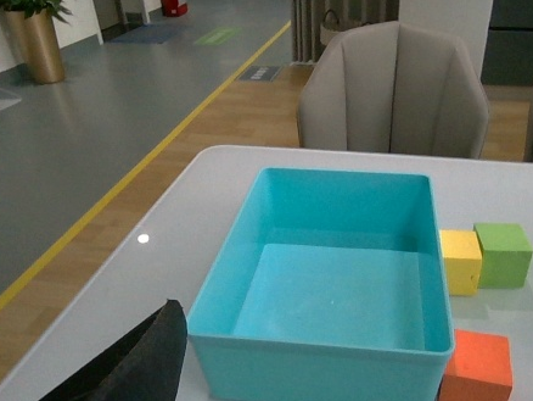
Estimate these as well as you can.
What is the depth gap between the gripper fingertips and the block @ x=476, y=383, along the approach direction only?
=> 22.3cm
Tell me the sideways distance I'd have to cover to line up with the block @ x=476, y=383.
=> 12.1cm right
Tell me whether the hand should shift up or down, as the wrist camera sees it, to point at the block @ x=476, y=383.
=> Down
